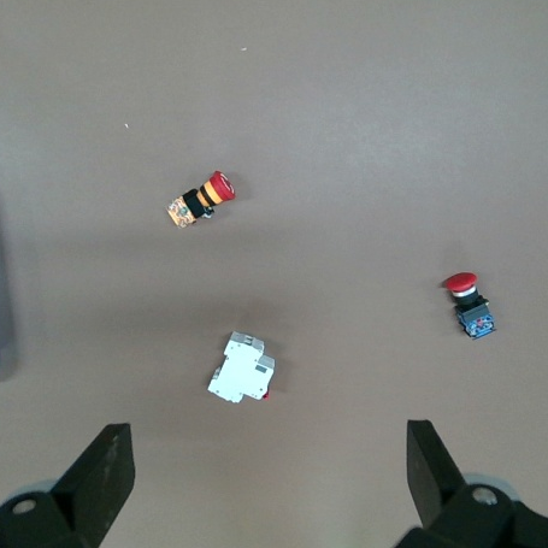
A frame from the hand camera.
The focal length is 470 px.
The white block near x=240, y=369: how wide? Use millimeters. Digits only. 64
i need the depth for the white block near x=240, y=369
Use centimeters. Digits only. 57.8
